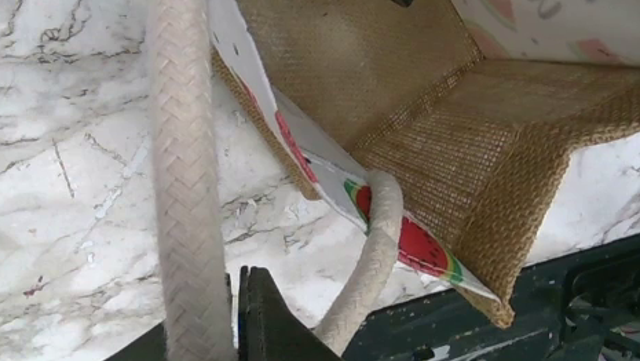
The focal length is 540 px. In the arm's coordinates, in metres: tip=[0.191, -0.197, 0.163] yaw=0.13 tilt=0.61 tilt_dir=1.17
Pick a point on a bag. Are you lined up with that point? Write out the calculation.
Bag: at (354, 80)
Where the gripper would land if lowered vertically: (150, 151)
Error right in the picture ≈ 0.115 m
Error up in the picture ≈ 0.032 m
Picture right, in the arm's axes = (cos(yaw), sin(yaw)) = (cos(0.13), sin(0.13)) = (0.992, 0.130)
Picture up, in the arm's axes = (-sin(yaw), cos(yaw)) = (-0.130, 0.992)
Move = error right × picture right + error up × picture up = 0.115 × (0.992, 0.130) + 0.032 × (-0.130, 0.992) = (0.110, 0.047) m
Goal = tip + move = (0.191, -0.197) + (0.110, 0.047) = (0.301, -0.150) m
Length of the move = √(0.110² + 0.047²) = 0.120 m
Lined up (within 0.02 m)? 0.120 ≥ 0.02, so no
